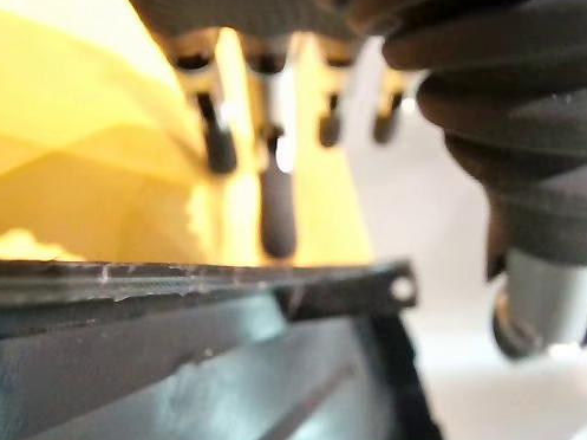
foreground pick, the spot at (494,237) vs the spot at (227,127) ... The spot at (494,237)
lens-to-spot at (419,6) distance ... 4.6 centimetres
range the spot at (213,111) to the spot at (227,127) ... 1.5 centimetres
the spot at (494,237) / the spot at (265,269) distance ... 6.4 centimetres
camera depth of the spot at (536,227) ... 5.8 centimetres
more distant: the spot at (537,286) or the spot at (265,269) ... The spot at (265,269)
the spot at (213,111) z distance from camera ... 14.4 centimetres
